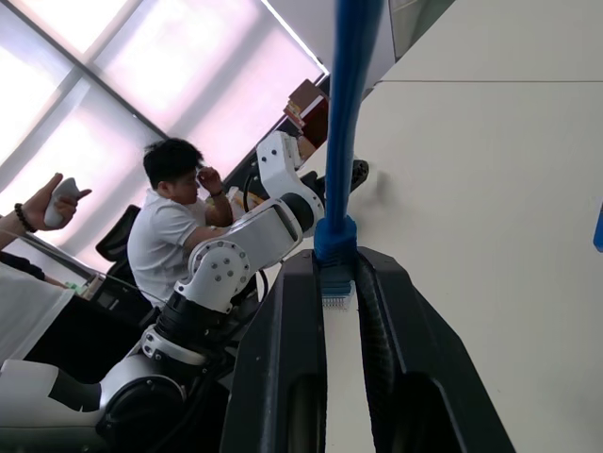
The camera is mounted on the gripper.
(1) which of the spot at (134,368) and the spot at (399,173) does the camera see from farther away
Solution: the spot at (399,173)
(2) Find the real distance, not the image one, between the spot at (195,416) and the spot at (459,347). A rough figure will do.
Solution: 31 centimeters
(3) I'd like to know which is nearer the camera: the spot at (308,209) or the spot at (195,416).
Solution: the spot at (195,416)
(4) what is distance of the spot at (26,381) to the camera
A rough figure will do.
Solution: 28 centimeters
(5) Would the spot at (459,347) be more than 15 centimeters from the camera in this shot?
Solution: no
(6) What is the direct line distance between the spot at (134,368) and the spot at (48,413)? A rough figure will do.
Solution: 6 centimeters
